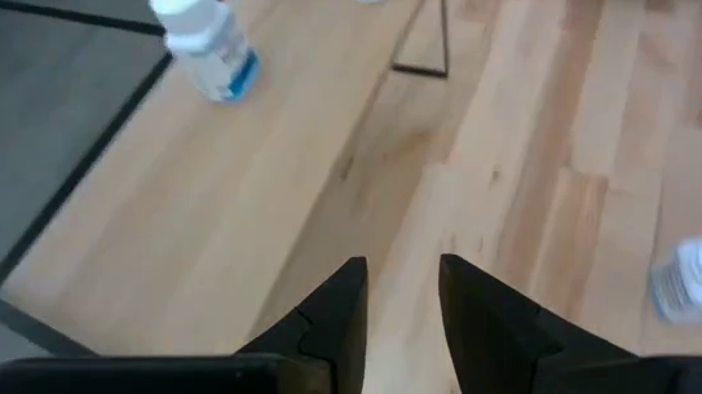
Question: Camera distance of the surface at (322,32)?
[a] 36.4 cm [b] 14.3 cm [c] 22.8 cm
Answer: [a]

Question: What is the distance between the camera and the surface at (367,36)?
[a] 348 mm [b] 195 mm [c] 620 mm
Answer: [a]

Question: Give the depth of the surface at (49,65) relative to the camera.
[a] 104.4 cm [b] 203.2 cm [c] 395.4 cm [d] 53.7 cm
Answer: [b]

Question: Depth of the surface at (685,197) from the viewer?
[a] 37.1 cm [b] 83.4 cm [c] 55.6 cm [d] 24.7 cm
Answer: [a]

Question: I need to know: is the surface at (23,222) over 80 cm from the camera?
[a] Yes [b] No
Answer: [a]

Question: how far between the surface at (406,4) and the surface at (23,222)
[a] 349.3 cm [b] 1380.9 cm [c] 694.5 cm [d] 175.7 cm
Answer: [d]

